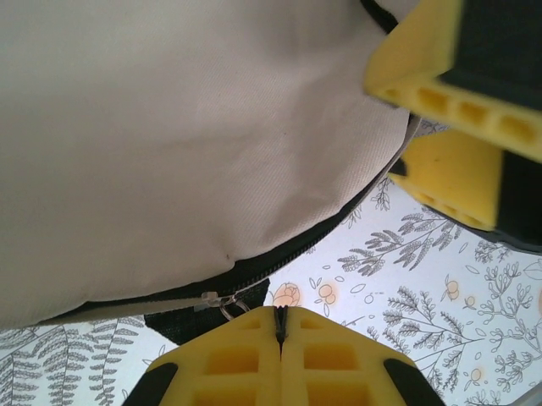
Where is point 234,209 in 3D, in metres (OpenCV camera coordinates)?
(-0.019, 0.003, 0.155)

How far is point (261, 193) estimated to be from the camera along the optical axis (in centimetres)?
15.9

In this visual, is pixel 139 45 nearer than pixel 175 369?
No

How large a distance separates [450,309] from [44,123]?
27.1 centimetres

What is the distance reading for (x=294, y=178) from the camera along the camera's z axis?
0.163 m

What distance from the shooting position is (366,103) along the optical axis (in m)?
0.164

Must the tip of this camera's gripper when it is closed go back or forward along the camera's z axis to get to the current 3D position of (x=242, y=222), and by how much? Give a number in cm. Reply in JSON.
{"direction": "forward", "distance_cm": 5.9}

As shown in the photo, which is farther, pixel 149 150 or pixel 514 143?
pixel 149 150

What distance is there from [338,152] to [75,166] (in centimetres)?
12.4

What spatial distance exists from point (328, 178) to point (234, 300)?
0.072 meters

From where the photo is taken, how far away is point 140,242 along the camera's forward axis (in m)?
0.146

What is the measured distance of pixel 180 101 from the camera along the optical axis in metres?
0.166

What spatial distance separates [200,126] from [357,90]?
0.083 metres

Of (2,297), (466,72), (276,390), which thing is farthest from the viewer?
(2,297)

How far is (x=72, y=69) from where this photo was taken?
0.513 feet

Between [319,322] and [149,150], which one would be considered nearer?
[319,322]

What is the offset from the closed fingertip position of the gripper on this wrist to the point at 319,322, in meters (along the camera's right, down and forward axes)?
(0.009, -0.005, -0.013)

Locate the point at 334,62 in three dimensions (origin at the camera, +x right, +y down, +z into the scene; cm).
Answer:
(3.3, -7.8, 18.0)

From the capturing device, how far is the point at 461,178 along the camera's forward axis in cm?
16.0

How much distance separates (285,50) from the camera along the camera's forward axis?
17.9cm

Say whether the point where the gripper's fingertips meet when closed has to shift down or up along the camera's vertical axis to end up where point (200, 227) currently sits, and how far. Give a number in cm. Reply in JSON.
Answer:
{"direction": "up", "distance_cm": 2.4}

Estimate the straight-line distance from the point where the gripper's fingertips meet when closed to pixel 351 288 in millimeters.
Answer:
129

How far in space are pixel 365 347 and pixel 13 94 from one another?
0.178 m

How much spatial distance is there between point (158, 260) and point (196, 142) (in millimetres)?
60

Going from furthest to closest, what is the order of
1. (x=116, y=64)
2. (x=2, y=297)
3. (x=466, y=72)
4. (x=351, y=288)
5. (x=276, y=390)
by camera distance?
(x=351, y=288) → (x=116, y=64) → (x=2, y=297) → (x=466, y=72) → (x=276, y=390)

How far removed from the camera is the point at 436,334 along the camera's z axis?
0.755 ft

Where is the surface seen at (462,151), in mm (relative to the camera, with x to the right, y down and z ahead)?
(94, -26, 163)
